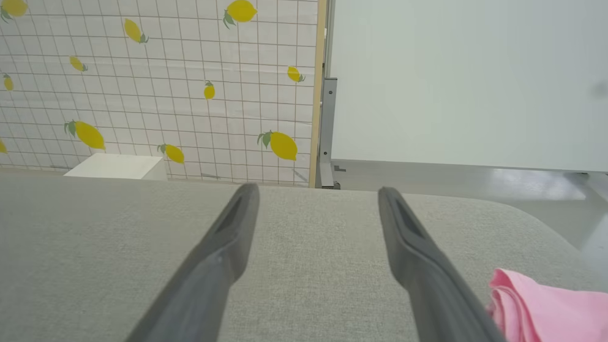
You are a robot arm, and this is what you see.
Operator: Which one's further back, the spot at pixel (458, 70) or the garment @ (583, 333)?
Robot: The spot at pixel (458, 70)
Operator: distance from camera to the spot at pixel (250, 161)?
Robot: 0.917 meters
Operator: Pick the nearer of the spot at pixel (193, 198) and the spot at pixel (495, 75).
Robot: The spot at pixel (193, 198)
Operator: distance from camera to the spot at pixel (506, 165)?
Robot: 1.059 meters
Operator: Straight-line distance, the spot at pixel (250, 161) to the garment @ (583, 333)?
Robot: 0.818 meters
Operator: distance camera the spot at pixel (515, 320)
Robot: 0.184 meters
